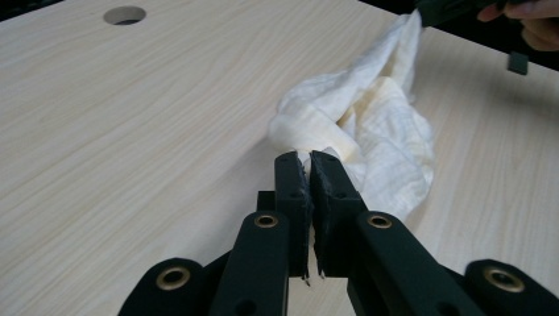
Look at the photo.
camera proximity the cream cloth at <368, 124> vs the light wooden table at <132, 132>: The cream cloth.
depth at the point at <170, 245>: 186 millimetres.
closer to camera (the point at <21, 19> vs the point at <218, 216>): The point at <218, 216>.
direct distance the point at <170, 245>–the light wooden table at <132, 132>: 111 millimetres.
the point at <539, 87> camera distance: 326 millimetres.
